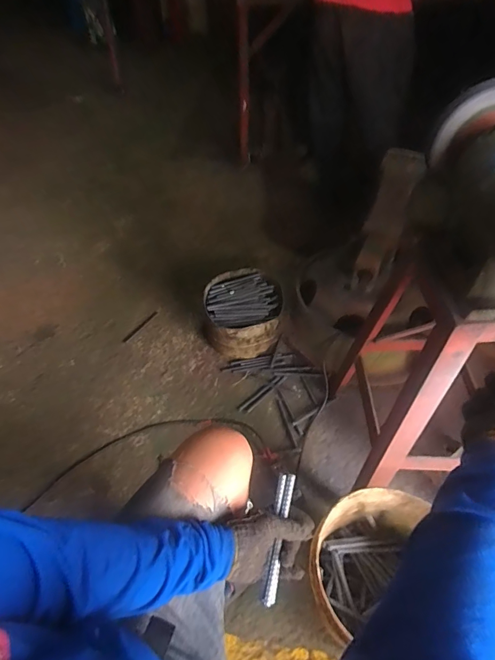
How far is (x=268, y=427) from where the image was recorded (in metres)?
1.225

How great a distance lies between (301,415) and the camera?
1.245 metres

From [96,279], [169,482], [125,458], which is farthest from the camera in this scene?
[96,279]

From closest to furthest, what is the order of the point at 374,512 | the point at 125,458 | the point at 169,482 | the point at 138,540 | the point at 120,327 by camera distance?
the point at 138,540 < the point at 169,482 < the point at 374,512 < the point at 125,458 < the point at 120,327

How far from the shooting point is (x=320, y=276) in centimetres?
138.2

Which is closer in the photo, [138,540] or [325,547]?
[138,540]

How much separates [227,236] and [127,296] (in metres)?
0.626

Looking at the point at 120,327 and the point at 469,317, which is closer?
the point at 469,317

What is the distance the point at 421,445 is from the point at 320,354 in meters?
0.521

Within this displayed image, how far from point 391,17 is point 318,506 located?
188.8 cm

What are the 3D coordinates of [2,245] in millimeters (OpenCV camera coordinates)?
(-1313, -450, 2050)

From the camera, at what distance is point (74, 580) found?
0.408 meters

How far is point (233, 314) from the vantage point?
1363 millimetres

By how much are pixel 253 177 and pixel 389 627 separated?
7.915 feet

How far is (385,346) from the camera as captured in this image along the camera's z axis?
1083mm

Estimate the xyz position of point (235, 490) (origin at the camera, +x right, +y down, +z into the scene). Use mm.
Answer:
(-19, 252, 611)

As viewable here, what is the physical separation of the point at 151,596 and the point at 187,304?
3.904ft

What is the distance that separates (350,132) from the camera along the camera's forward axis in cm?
217.3

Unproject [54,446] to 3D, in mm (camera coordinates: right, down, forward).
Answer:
(-627, 378, 1244)

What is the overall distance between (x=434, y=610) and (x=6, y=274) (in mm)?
2137

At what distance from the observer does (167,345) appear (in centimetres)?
146.8

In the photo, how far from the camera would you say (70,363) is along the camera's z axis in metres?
1.475

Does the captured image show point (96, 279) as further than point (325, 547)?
Yes
